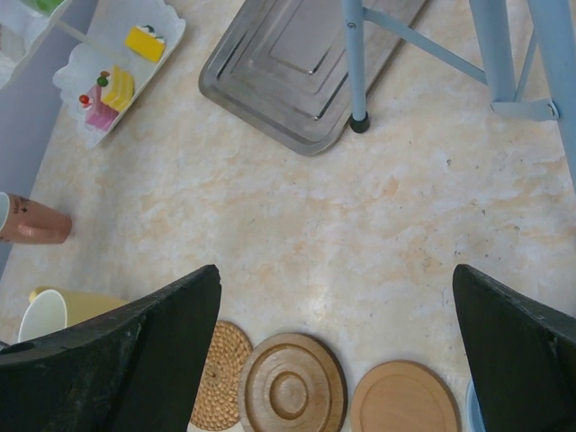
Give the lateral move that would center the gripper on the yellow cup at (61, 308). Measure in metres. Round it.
left 0.30 metres
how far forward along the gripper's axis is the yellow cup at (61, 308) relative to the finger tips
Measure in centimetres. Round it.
11 centimetres
